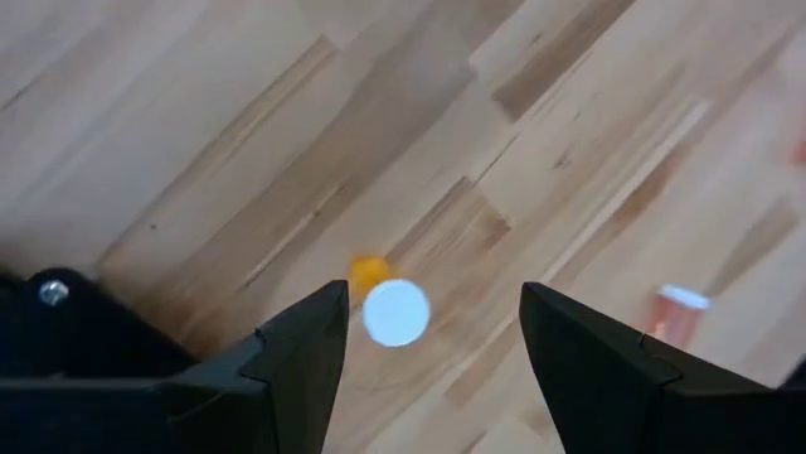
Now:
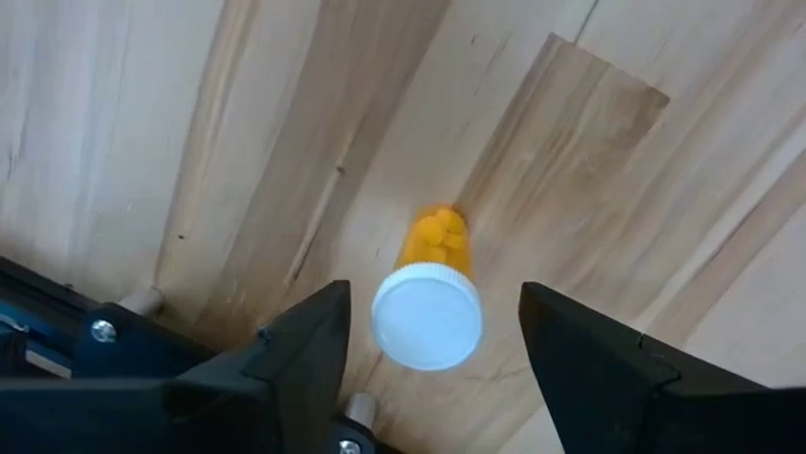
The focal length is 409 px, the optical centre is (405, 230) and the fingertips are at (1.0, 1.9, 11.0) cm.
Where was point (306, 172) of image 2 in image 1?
[289, 208]
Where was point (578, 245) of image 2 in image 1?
[450, 298]
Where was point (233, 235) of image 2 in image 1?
[207, 238]
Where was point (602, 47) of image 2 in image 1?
[487, 190]
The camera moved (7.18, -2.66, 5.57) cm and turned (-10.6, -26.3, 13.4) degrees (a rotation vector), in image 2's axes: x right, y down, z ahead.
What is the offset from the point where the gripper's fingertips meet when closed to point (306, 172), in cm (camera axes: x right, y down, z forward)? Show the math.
Same point in image 1: (289, 208)
Lens distortion: small
With the camera's turn undone = (289, 208) rotated by (10.6, 26.3, -13.4) degrees = (468, 137)
Disparity in x = 468 - 306 = 162 px
Pixels from centre = 468 - 405 = 63 px
Depth = (focal length × move right - pixels from centre × move ahead) / disparity = (409 × 7.18 - 63 × 5.57) / 162 = (2936.62 - 350.91) / 162 = 2585.71 / 162 = 16.0 cm
Right of the camera = (x - centre x) × depth / focal length = (306 - 405) × 16.0 / 409 = -3.9 cm
Down from the camera = (y - centre y) × depth / focal length = (172 - 230) × 16.0 / 409 = -2.3 cm
From the fingertips = (right, down, depth) - fingertips = (-3.9, -2.3, 16.0) - (1.0, 1.9, 11.0) = (-4.9, -4.2, 5.0) cm
If I closed now, would that point be between the fingertips? no
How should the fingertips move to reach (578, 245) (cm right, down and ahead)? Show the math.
Same point in image 1: (450, 298)
Lens distortion: small
With the camera's turn undone = (450, 298) rotated by (10.6, 26.3, -13.4) degrees = (672, 187)
Disparity in x = 672 - 578 = 94 px
Pixels from centre = 672 - 405 = 267 px
Depth = (focal length × move right - pixels from centre × move ahead) / disparity = (409 × 7.18 - 267 × 5.57) / 94 = (2936.62 - 1487.19) / 94 = 1449.43 / 94 = 15.4 cm
Right of the camera = (x - centre x) × depth / focal length = (578 - 405) × 15.4 / 409 = 6.5 cm
Down from the camera = (y - centre y) × depth / focal length = (245 - 230) × 15.4 / 409 = 0.6 cm
From the fingertips = (right, down, depth) - fingertips = (6.5, 0.6, 15.4) - (1.0, 1.9, 11.0) = (5.5, -1.3, 4.4) cm
If I closed now, would that point be between the fingertips? no
